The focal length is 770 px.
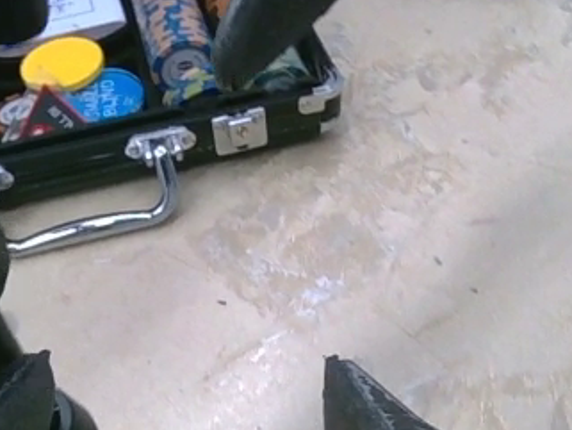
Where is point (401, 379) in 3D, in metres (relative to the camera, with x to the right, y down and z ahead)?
(0.050, 0.071, 0.335)

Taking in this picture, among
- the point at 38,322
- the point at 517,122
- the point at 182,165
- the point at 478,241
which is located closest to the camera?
the point at 38,322

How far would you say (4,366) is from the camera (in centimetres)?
13.2

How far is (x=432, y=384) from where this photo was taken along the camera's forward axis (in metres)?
0.332

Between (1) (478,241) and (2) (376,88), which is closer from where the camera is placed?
(1) (478,241)

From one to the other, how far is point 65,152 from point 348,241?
15.1 cm

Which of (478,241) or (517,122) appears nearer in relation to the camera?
(478,241)

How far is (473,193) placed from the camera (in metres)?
0.408

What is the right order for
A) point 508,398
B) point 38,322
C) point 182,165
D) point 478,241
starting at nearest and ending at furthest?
1. point 508,398
2. point 38,322
3. point 478,241
4. point 182,165

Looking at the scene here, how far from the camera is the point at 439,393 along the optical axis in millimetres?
330

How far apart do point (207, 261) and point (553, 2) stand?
0.303 meters

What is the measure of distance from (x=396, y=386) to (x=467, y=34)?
0.261 meters

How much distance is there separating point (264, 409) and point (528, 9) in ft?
1.093

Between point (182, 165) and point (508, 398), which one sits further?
point (182, 165)

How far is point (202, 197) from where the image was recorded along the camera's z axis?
411mm

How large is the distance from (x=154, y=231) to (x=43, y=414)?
0.866 feet

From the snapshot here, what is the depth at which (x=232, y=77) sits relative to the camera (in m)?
0.163

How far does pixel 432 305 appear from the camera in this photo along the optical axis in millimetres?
361

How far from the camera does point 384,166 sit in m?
0.423

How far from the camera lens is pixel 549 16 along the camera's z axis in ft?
1.673

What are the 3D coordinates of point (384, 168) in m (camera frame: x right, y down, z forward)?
(0.052, -0.025, 0.422)

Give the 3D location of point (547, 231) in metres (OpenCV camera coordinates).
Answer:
(0.129, 0.008, 0.390)

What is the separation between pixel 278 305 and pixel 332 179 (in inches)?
3.44
